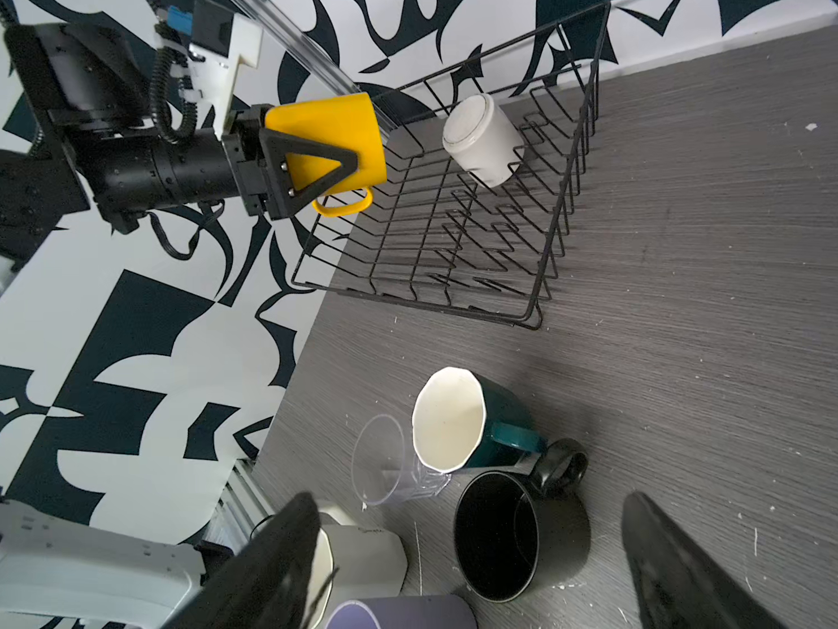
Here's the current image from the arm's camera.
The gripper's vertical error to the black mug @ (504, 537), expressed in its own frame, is 25.6 centimeters down.
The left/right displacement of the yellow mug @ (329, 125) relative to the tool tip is 13.3 centimeters to the left.
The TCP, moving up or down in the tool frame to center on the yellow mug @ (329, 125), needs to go 6.1 centimeters up.
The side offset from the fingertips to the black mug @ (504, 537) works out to 2.5 centimeters to the right.
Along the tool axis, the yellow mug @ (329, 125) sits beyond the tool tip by 29.9 centimeters.
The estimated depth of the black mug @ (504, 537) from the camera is 34.9 centimeters.
